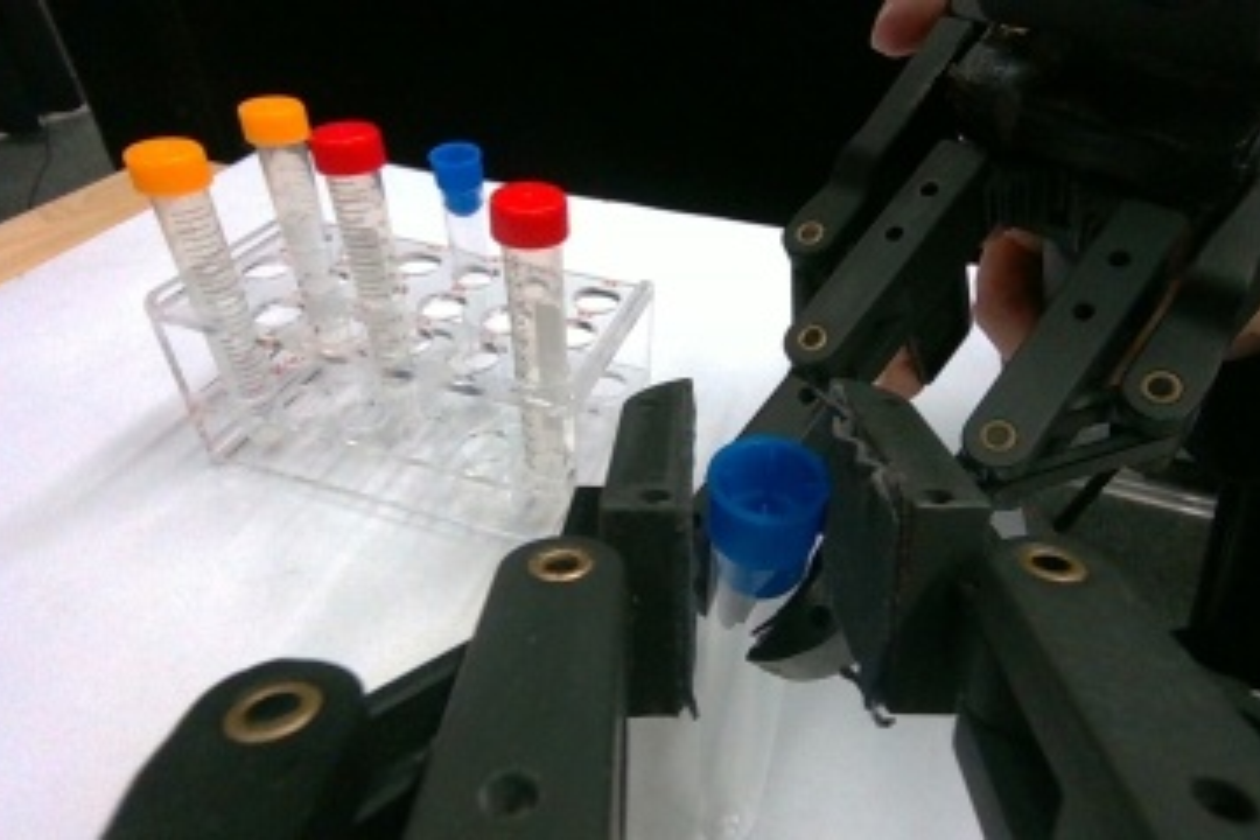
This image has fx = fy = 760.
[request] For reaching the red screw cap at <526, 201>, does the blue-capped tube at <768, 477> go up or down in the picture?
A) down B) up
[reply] B) up
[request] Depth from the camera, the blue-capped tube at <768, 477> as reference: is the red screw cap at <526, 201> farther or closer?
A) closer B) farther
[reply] B) farther
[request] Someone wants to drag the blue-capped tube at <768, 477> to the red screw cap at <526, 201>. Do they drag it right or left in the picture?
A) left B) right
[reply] A) left
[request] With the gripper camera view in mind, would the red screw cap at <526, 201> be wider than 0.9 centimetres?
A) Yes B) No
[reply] A) Yes
